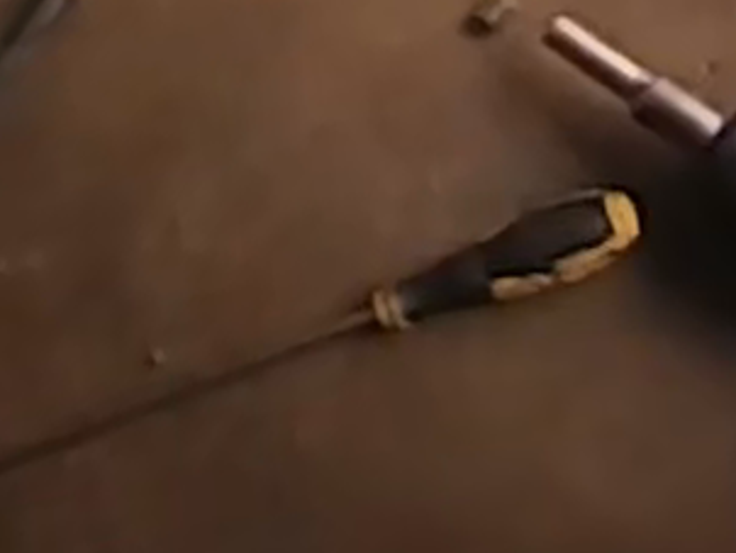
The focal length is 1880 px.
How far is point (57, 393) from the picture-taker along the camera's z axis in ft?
2.714

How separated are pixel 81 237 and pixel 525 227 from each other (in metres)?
0.197

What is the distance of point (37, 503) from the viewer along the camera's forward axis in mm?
835

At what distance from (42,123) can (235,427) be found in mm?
157

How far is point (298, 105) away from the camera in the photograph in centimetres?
79.8

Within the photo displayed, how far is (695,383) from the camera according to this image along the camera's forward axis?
0.767 m

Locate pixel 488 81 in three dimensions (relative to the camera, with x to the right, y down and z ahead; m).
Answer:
(0.050, -0.081, 0.781)

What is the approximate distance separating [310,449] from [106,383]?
9.5 centimetres

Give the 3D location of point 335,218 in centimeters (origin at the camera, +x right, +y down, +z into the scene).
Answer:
(-1.4, -2.5, 79.7)

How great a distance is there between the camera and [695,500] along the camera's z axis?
0.781 metres

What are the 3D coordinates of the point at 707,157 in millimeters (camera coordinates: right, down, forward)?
(132, -46, 728)

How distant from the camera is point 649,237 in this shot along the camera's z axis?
758 millimetres

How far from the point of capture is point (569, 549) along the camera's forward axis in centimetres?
79.4

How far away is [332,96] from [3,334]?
0.591 ft

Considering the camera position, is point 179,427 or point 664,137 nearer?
point 664,137

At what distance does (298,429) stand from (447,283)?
10.0 cm

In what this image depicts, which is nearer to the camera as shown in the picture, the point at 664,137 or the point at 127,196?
the point at 664,137

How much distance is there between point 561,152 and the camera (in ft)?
2.565

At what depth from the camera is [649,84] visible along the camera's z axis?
2.418ft

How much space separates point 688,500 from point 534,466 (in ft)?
0.212
